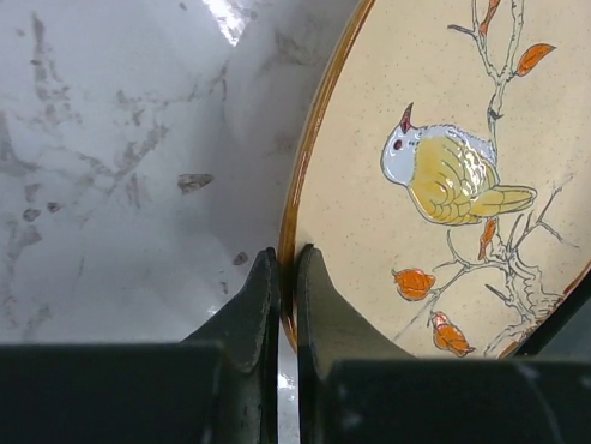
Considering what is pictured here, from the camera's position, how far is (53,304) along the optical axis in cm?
13.3

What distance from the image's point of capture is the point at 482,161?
7.49 inches

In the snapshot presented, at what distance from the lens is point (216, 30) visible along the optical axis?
0.12 meters

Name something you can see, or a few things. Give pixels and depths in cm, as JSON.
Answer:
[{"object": "plate", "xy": [469, 151], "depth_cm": 18.4}]

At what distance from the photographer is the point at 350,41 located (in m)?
0.14

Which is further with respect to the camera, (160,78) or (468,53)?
(468,53)

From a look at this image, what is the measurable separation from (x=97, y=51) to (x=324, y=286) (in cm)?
7.9

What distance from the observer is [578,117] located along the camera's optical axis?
21.0cm

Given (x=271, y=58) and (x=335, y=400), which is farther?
(x=271, y=58)

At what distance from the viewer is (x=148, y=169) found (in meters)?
0.13

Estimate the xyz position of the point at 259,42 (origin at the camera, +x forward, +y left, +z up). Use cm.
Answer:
(13.2, 1.0, 5.1)

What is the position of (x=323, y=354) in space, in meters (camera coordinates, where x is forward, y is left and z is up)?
(0.071, -0.004, -0.020)

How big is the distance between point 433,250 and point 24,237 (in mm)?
149

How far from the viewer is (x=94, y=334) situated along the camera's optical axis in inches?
5.64

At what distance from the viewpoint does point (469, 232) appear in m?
0.20

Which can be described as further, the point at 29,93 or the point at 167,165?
the point at 167,165

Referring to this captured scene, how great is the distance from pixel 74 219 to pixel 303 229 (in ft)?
0.22

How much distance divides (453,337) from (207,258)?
131 millimetres
